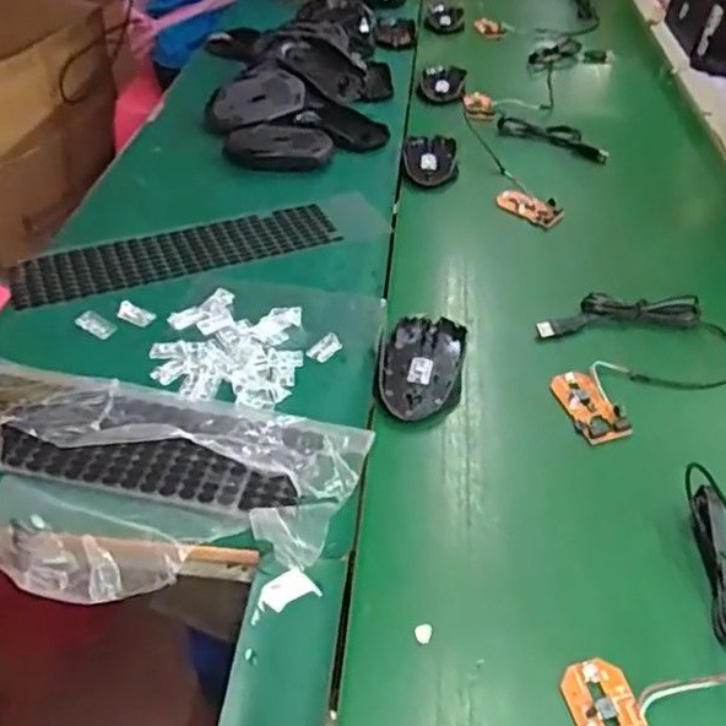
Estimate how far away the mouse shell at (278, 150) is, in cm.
76.5
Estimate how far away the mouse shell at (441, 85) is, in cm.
99.2
